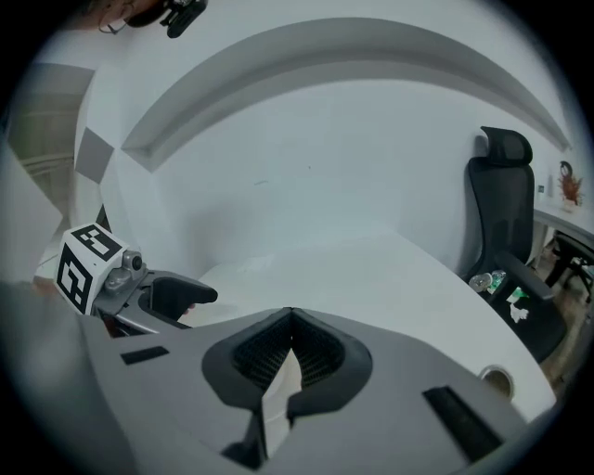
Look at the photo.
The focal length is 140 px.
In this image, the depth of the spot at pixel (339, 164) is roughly 0.41 meters.
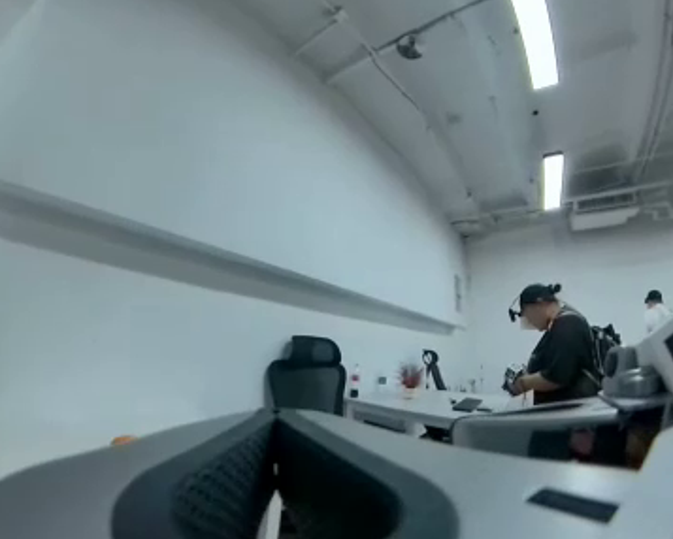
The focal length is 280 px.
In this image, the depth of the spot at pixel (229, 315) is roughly 1.26 meters.
